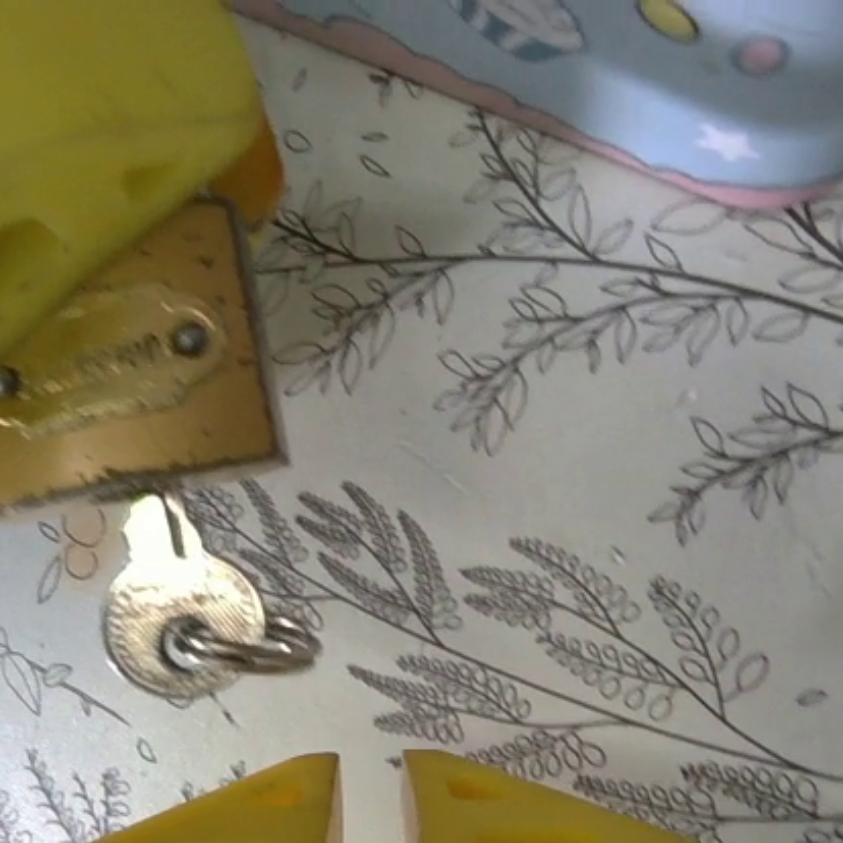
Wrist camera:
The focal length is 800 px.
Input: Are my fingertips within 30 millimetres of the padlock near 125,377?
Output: no
